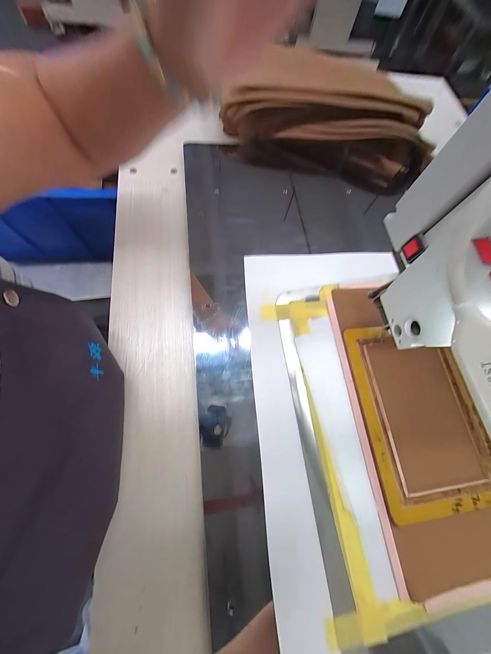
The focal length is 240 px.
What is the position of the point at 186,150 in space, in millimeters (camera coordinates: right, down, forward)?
(-112, -336, 461)

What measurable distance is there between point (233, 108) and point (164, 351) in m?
0.434

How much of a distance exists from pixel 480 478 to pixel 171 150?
614mm

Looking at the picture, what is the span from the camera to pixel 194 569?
0.856 ft

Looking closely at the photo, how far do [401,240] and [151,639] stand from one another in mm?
464

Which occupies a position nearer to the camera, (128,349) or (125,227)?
(128,349)

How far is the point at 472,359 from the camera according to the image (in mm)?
153

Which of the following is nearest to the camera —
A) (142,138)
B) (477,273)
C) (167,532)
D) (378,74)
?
(477,273)

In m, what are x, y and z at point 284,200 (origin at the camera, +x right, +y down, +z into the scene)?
(0.099, -0.325, 0.623)

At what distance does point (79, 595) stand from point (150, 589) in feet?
0.324

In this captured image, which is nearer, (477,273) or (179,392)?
(477,273)

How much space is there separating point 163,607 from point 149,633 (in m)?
0.021

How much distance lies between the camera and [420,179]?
0.214 metres

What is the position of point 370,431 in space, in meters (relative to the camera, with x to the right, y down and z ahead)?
(0.154, 0.129, 0.298)

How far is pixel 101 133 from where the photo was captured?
0.240 meters

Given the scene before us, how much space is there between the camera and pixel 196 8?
111 mm

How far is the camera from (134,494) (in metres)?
0.272

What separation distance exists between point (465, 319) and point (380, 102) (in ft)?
1.559

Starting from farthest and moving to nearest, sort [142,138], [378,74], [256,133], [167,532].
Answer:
[378,74] → [256,133] → [167,532] → [142,138]

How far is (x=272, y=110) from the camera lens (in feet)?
1.379

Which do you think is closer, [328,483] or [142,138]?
[142,138]

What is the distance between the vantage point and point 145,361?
31.5cm

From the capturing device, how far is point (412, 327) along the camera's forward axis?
239 millimetres
